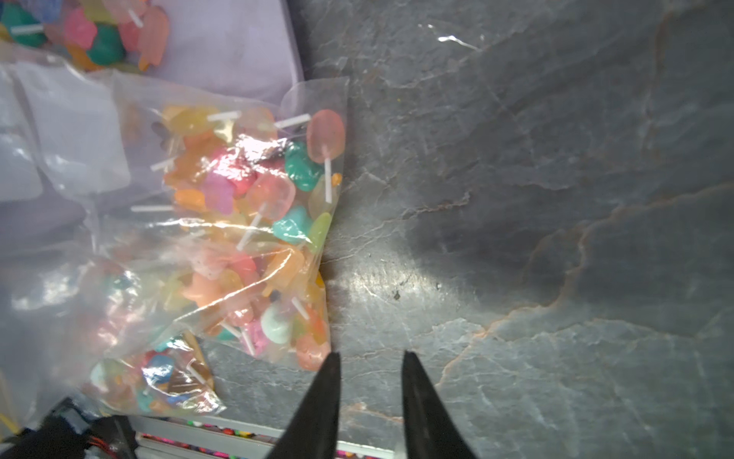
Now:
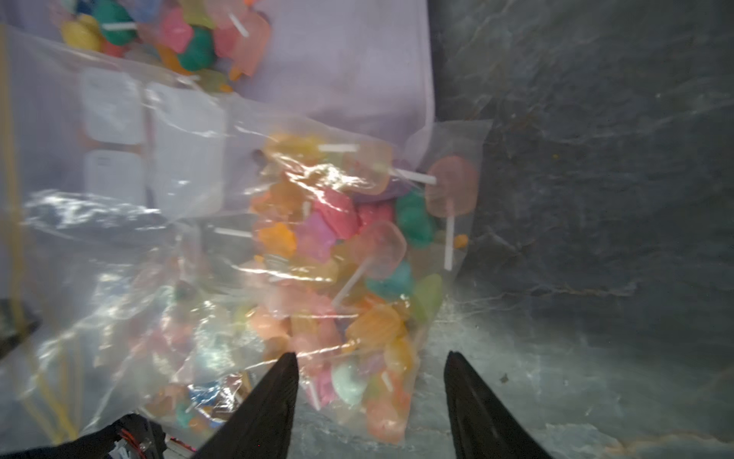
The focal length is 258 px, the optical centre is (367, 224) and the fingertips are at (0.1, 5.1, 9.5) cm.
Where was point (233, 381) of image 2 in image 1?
[186, 356]
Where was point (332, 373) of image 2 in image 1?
[261, 320]
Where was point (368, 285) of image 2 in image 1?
[272, 231]
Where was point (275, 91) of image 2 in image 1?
[181, 76]
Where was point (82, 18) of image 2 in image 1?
out of view
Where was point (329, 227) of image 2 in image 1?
[231, 184]
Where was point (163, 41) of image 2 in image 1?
[70, 40]
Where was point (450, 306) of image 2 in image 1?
[348, 242]
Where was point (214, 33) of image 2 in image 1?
[119, 29]
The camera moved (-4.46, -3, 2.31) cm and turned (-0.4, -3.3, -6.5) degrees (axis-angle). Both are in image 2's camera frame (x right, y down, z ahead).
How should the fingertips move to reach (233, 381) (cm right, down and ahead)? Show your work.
Same point in image 1: (186, 356)
Lens distortion: small
Corrected for the turn = (186, 356) rotated by (0.4, 3.3, 6.5) degrees = (195, 329)
Shift in y = 329 − 381 = -52 px
Pixels from centre = 329 − 224 = 105 px
Depth = (focal length × move down − pixels from centre × move ahead) ÷ shift = (258 × (-3) − 105 × 2.31) ÷ (-52) = (-774 − 242.55) ÷ (-52) = -1016.55 ÷ (-52) = 19.5 cm
Right of the camera ≈ -10.1 cm
Down from the camera ≈ 11.0 cm
From the fingertips = (right, down, depth) − fingertips = (-10.1, 11.0, 19.5) − (0.1, 5.1, 9.5) = (-10.2, 5.9, 10.0) cm
Between the fingers? no
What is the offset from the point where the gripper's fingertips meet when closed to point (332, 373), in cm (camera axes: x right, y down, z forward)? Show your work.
Same point in image 1: (261, 320)
Lens distortion: small
Corrected for the turn = (261, 320) rotated by (0.4, 3.3, 6.5) degrees = (268, 304)
Shift in y = 304 − 373 = -69 px
Pixels from centre = 304 − 224 = 80 px
Depth = (focal length × move down − pixels from centre × move ahead) ÷ shift = (258 × (-3) − 80 × 2.31) ÷ (-69) = (-774 − 184.8) ÷ (-69) = -958.8 ÷ (-69) = 13.9 cm
Right of the camera ≈ -1.9 cm
Down from the camera ≈ 7.5 cm
From the fingertips = (right, down, depth) − fingertips = (-1.9, 7.5, 13.9) − (0.1, 5.1, 9.5) = (-2.0, 2.4, 4.4) cm
Between the fingers? no
